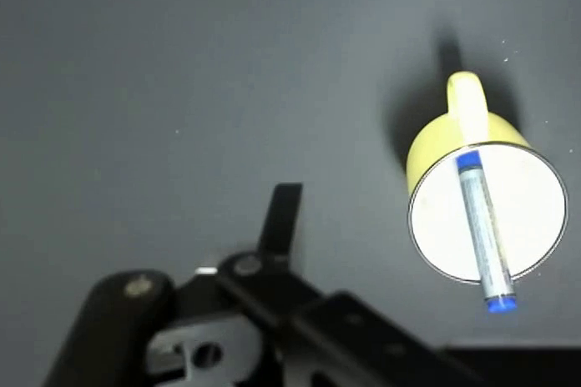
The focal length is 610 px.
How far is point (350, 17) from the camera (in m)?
0.421
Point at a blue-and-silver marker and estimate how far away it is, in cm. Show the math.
Position in the image: (497, 285)
Opposite edges: (464, 153), (504, 312)
Size in the image = sqrt((504 - 464)^2 + (312 - 153)^2) = 164 px
True size ≈ 9.8 cm
Distance = focal length * true size / size in the image = 610 * 9.8 / 164 = 36.5 cm
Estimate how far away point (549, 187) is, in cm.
36.7
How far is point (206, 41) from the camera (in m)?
0.427
